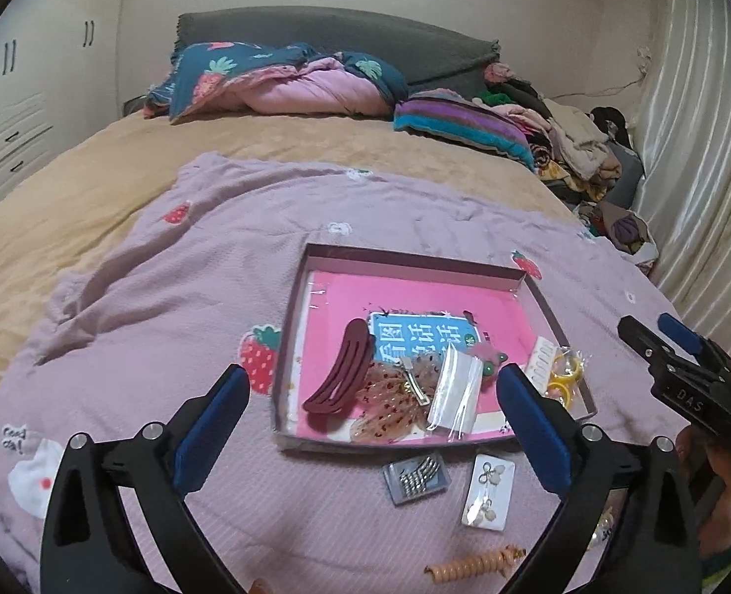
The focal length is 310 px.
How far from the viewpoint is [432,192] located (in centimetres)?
58.6

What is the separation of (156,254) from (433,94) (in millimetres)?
1252

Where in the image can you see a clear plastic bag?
[453, 390]

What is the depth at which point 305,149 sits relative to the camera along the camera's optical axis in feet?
2.333

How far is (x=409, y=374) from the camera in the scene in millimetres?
250

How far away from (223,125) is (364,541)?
1.141 meters

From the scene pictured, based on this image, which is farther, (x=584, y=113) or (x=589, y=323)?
(x=584, y=113)

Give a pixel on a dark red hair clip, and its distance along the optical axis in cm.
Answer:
[341,375], 25.4 cm

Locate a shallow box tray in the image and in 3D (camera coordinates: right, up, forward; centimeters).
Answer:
(416, 259), at (6.2, 4.6, 36.9)

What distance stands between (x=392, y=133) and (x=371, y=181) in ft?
1.763

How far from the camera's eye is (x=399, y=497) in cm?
18.6

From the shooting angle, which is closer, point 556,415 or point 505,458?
point 556,415

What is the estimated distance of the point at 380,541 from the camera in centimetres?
16.7

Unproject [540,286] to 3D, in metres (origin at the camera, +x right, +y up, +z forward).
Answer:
(0.272, 0.014, 0.419)

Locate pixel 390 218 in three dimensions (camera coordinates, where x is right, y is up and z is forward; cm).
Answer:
(3.9, 12.6, 47.7)

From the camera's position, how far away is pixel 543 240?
54.0cm

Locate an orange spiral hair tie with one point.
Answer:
[475,564]

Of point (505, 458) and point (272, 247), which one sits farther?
point (272, 247)

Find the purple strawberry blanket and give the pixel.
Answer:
(173, 286)

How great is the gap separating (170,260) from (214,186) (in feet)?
0.657

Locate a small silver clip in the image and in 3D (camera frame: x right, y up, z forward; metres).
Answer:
[413, 373], at (0.041, -0.066, 0.255)

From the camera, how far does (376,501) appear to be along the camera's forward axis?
19.1cm

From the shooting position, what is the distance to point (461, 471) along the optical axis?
21.5 cm
